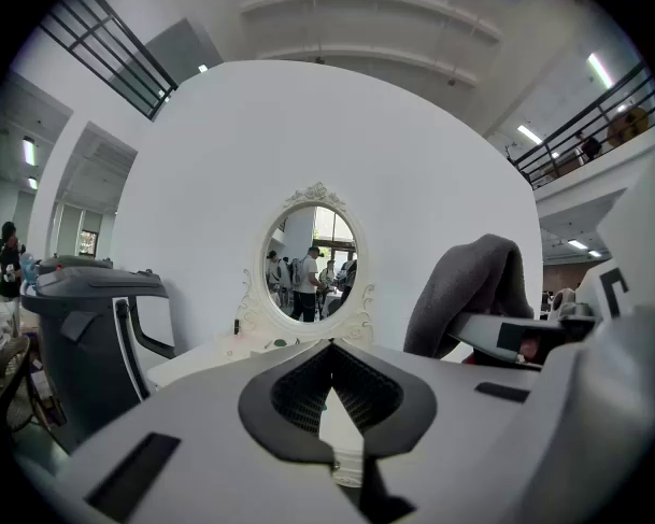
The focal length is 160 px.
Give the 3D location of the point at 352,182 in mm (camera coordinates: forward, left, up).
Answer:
(712, -115, 374)

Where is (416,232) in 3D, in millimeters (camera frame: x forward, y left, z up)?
(668, -400, 131)

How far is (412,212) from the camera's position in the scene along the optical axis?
67.1 centimetres

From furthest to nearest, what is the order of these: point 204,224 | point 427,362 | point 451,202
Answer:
point 204,224, point 451,202, point 427,362

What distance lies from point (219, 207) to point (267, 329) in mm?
689

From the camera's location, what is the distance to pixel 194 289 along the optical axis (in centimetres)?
75.8

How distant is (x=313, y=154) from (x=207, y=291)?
905 mm

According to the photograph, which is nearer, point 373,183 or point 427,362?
point 427,362

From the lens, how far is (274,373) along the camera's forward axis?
6.5 centimetres

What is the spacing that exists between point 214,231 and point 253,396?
94.2 centimetres

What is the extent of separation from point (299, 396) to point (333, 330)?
0.656 m

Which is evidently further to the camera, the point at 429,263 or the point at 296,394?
the point at 429,263

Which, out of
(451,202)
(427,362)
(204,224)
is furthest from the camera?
(204,224)

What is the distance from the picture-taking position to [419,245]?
66.5cm

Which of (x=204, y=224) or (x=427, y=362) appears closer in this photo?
(x=427, y=362)

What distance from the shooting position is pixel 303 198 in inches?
28.87

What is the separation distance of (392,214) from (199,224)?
1.016 meters

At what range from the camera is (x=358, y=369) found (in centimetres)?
7.8

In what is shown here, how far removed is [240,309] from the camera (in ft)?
2.362

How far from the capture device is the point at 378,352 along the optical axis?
0.279 ft

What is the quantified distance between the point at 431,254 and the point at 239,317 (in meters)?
0.950

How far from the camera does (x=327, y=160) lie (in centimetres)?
73.1

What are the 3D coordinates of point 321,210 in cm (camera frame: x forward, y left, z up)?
(77.3, 3.2, 25.3)
